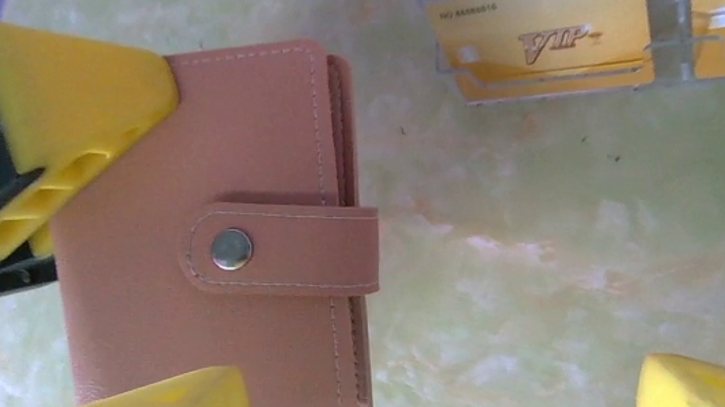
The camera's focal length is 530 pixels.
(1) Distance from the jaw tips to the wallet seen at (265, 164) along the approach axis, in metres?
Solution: 0.053 m
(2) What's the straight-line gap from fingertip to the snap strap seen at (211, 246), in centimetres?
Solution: 6.7 cm
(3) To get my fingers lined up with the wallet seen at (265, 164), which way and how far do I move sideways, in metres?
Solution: 0.043 m left
